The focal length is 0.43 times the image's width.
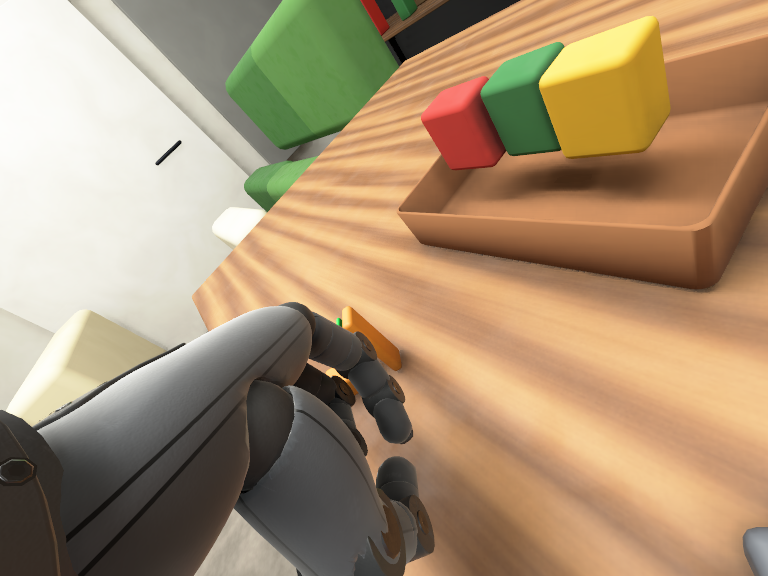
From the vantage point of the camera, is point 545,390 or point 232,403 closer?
point 232,403

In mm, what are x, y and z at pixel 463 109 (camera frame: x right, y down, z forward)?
(53, -120, 234)

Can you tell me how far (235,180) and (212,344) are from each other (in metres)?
3.02

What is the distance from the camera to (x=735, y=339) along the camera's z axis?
151mm

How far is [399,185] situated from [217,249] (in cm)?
269.3

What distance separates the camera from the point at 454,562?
16.2cm

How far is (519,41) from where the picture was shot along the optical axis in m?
0.51

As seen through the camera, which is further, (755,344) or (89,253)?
(89,253)

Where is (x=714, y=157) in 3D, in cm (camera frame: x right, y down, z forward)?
(19.6, -7.7, 20.6)

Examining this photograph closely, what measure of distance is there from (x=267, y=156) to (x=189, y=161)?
57.5 cm

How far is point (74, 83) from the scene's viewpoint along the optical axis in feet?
7.02

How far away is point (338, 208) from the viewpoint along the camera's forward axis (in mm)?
539

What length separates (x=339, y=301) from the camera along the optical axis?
1.206 feet

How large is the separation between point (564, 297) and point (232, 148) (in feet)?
10.14

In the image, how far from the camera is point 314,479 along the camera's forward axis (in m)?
0.08

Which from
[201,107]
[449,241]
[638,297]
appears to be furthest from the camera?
[201,107]

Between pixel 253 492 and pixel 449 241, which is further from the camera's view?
pixel 449 241

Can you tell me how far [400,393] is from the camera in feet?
0.57

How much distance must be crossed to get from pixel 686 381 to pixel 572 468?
62 mm

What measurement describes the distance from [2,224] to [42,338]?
77.9 cm

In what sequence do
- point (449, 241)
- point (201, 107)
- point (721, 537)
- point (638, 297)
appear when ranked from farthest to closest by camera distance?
point (201, 107) → point (449, 241) → point (638, 297) → point (721, 537)

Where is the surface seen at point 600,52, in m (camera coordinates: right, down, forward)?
(0.103, -0.112, 0.166)

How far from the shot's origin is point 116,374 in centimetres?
174.9
